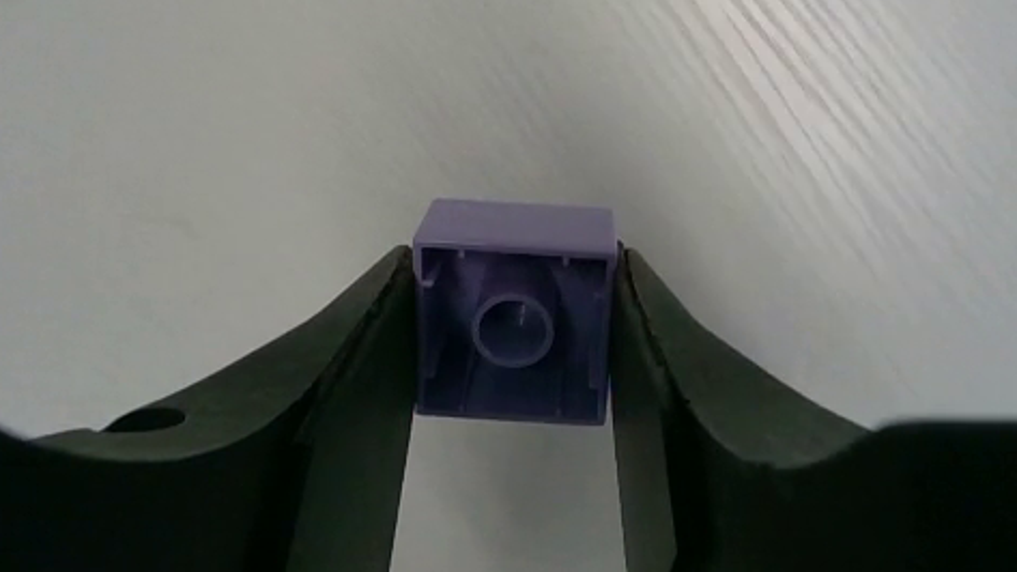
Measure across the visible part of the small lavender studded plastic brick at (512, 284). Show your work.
Actual size ≈ 3.6 cm
Endpoints: (507, 418), (516, 205)
Size in pixels = sqrt((516 - 507)^2 + (418 - 205)^2) = 213 px
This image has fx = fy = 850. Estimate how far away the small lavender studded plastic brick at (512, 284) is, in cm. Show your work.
Distance = focal length * actual size / size in pixels = 850 * 3.6 / 213 = 14.4 cm
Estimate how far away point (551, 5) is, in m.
0.264
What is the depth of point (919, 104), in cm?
24.8
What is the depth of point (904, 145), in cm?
24.9
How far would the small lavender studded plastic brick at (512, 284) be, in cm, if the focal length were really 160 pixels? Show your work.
Distance = focal length * actual size / size in pixels = 160 * 3.6 / 213 = 2.7 cm
